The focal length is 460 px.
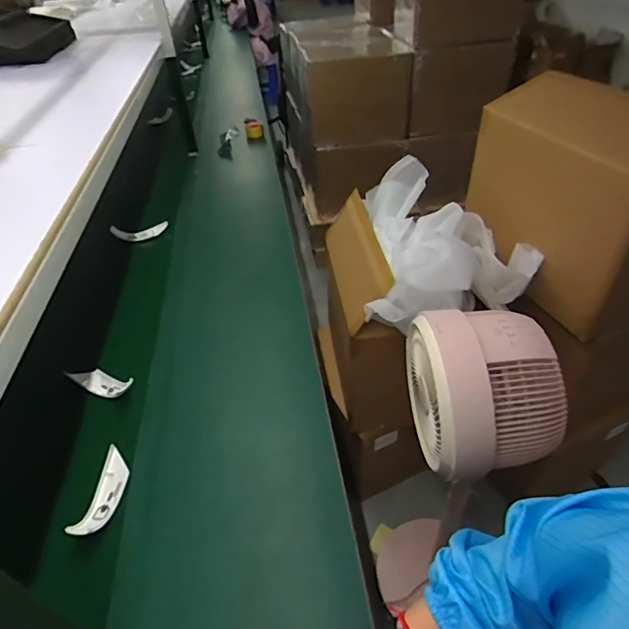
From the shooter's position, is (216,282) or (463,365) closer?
(463,365)

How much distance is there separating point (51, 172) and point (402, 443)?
3.959 ft

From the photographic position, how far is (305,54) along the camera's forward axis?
2190mm

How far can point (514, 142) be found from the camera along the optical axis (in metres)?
1.140

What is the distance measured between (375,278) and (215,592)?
713mm

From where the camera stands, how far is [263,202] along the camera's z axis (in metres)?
1.686

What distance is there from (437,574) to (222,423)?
2.116ft

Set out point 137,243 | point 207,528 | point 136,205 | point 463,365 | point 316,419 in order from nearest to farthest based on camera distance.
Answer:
point 463,365
point 207,528
point 316,419
point 137,243
point 136,205

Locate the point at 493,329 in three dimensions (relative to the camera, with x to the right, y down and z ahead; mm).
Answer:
(281, 23, 721)

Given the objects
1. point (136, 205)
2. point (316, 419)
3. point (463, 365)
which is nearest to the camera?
point (463, 365)

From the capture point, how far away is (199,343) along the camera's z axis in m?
1.272

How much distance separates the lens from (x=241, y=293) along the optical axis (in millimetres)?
1414

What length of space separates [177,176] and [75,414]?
139.0 centimetres

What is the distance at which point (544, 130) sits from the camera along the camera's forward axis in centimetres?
101.2

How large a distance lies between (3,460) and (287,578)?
53.2 cm

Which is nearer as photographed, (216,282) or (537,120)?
(537,120)

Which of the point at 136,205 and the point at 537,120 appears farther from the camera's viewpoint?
the point at 136,205

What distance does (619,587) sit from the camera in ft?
0.766

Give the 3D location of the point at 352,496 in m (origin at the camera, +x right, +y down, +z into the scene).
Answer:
(0.136, 0.645, 1.625)

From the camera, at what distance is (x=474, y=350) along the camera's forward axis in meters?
0.678

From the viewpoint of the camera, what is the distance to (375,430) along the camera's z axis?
1390 mm

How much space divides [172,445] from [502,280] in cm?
83.0

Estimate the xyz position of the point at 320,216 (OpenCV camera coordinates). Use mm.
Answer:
(39, -585, 2748)
